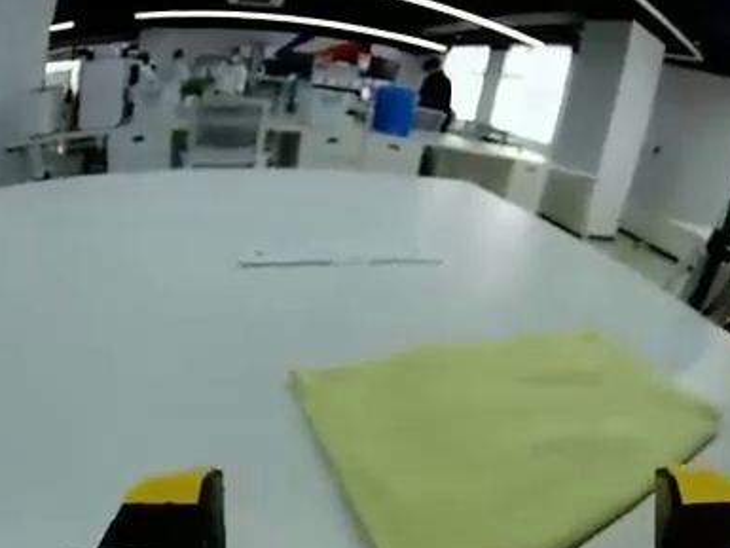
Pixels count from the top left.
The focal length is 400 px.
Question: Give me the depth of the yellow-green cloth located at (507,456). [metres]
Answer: 0.26m

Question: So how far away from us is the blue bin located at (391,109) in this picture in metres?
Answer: 2.62m

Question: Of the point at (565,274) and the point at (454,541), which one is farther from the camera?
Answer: the point at (565,274)

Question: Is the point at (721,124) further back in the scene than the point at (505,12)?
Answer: no

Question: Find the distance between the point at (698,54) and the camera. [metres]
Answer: 2.93m

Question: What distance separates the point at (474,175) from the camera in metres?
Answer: 3.19m

